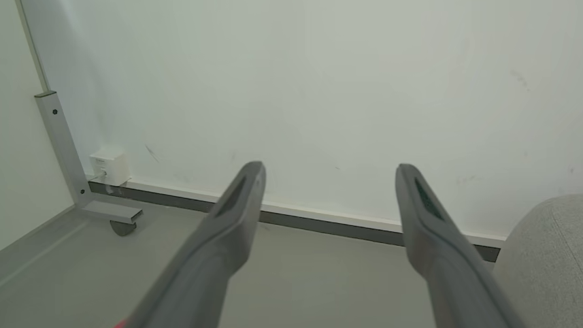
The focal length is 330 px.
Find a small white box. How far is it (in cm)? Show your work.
Position in the image: (109, 158)
Edges: (105, 147), (115, 185)
Span in pixels = √((115 - 105)² + (185 - 147)²) = 39 px
True span ≈ 11.4 cm
Distance from the camera = focal length · true span / span in pixels = 330 · 11.4 / 39 = 96.5 cm
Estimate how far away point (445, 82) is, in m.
0.64
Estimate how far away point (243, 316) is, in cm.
65.8
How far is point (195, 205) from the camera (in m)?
0.96
